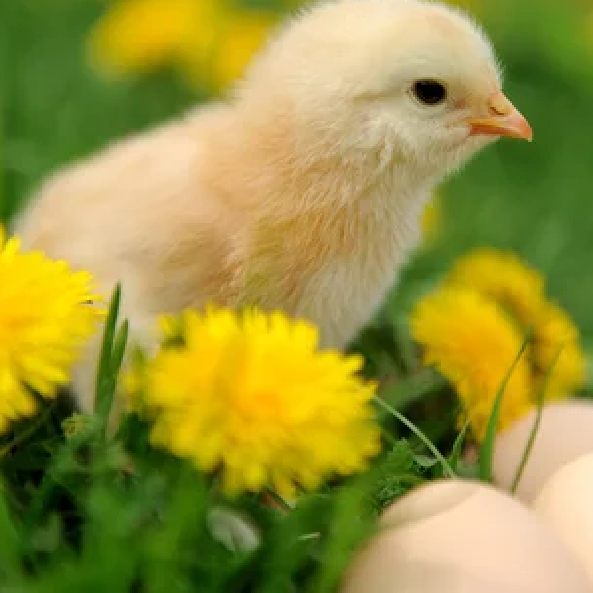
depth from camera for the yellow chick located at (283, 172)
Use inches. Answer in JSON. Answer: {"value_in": 12.4}
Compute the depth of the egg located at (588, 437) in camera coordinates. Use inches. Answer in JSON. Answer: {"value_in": 12.8}
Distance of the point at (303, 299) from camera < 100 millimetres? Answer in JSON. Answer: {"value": false}
